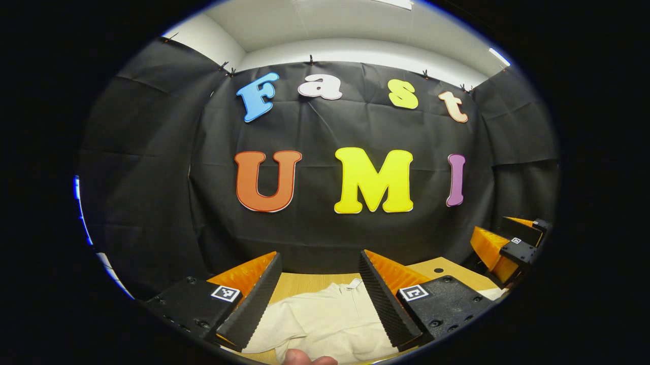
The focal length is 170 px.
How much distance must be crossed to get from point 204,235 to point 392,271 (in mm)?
799

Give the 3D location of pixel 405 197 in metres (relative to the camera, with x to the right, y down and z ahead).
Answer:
(0.339, 0.054, 0.613)

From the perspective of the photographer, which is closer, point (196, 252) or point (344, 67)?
point (196, 252)

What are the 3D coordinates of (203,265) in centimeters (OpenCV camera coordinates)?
(-59.9, 45.2, 54.3)

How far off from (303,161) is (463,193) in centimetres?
79.9

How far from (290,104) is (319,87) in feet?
0.603

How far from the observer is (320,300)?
38.9 centimetres

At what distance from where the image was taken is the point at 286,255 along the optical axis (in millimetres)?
584

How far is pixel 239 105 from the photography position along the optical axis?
24.84 inches

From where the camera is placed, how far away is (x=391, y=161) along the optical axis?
621mm

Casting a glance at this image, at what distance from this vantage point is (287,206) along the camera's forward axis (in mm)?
606

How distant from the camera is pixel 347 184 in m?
0.610

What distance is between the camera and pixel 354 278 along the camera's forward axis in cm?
54.5

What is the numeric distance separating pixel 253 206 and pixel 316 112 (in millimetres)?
521

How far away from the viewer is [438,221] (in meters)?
0.600

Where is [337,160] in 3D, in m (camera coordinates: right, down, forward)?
(0.053, -0.110, 0.622)

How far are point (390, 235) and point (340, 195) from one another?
28.1cm

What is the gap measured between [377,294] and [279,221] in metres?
0.564

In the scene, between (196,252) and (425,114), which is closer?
(196,252)

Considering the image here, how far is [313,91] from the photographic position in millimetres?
654
